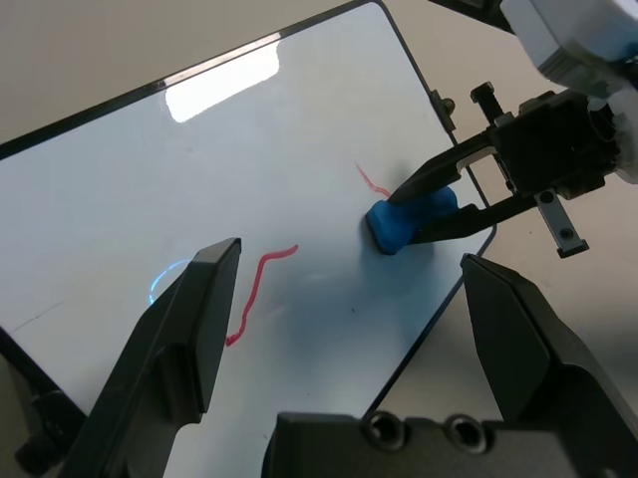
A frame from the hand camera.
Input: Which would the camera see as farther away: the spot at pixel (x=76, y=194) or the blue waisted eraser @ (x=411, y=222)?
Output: blue waisted eraser @ (x=411, y=222)
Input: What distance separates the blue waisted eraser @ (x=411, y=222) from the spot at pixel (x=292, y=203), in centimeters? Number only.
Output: 7.5
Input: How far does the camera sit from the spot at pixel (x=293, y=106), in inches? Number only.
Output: 7.8
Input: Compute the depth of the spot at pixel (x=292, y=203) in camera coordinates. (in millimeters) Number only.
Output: 193
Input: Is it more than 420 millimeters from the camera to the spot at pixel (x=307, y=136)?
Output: no
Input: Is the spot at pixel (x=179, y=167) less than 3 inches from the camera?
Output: no
